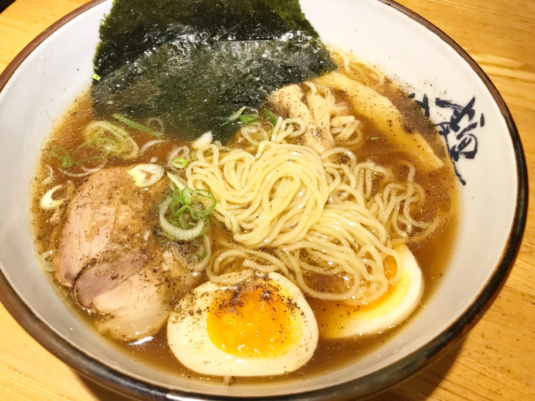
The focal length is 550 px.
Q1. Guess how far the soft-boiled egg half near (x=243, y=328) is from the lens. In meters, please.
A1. Around 0.189 meters

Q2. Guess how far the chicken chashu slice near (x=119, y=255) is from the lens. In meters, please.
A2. Around 0.207 meters

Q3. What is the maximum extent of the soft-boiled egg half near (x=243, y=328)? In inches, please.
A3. Around 2.0 inches

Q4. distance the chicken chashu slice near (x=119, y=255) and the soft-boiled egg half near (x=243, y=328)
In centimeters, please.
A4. Around 5.4 centimeters

